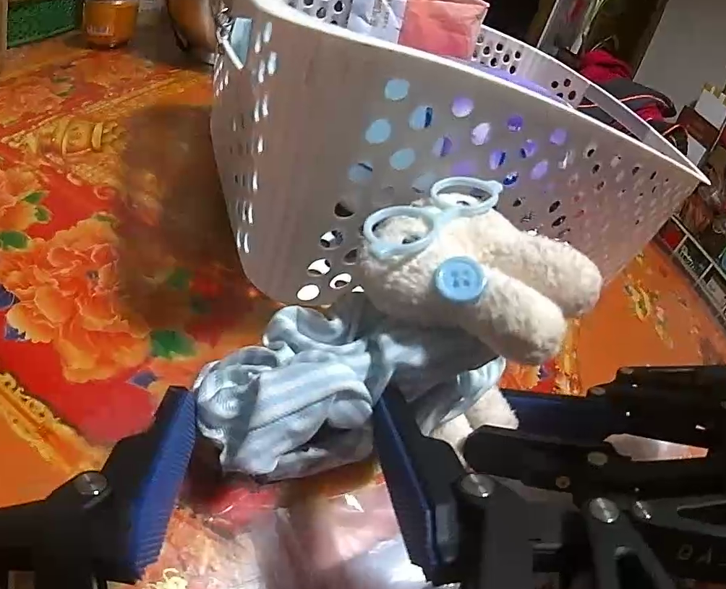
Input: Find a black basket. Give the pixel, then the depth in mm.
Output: I can't tell, because I don't see any black basket.
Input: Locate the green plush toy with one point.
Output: I can't tell, because I don't see any green plush toy.
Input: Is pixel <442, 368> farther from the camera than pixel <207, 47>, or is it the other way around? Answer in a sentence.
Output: Pixel <207, 47> is deeper.
